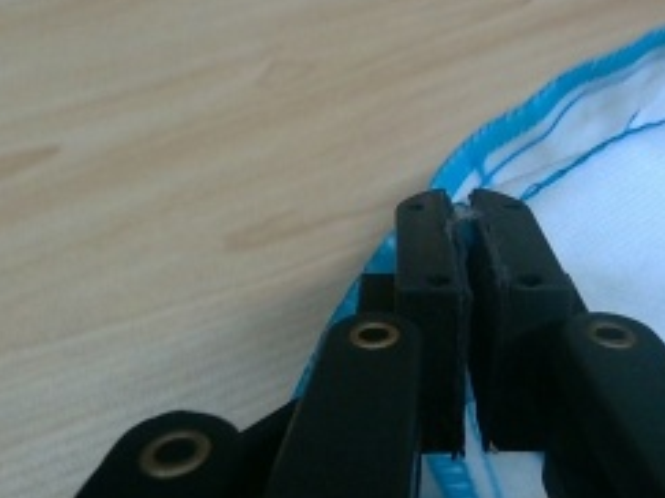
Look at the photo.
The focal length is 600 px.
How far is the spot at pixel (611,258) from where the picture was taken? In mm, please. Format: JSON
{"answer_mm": 161}
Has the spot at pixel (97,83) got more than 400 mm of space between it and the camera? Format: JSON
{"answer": false}
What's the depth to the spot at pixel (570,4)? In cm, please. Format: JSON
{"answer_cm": 22.0}
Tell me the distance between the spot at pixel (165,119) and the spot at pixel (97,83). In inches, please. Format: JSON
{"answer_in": 1.2}
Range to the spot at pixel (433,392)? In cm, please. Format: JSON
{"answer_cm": 7.9}
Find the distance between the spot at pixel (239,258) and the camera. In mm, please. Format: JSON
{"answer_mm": 165}
